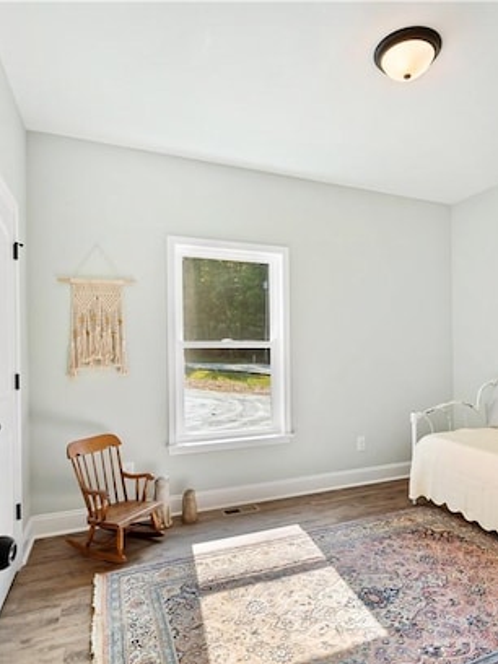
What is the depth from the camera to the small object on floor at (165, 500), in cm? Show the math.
Edge pixels: (162, 476), (165, 529)
Physical size across the line of sight: about 35.9 cm
Size in the image = sqrt((165 - 162)^2 + (529 - 476)^2) = 53 px
Focal length: about 430 px
Distance from the camera = focal length * physical size / size in the image = 430 * 35.9 / 53 = 291.3 cm
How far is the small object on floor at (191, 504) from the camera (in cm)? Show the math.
Edge pixels: (190, 488), (190, 524)
Physical size across the line of sight: about 25.3 cm
Size in the image = 524 - 488 = 36 px
Distance from the camera = focal length * physical size / size in the image = 430 * 25.3 / 36 = 302.2 cm
